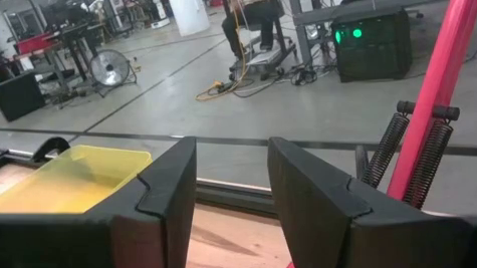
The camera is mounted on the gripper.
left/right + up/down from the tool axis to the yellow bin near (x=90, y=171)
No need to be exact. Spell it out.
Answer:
One hundred eighty millimetres to the left, then two hundred twenty-nine millimetres down.
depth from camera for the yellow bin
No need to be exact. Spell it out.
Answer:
Four hundred ninety-four millimetres.
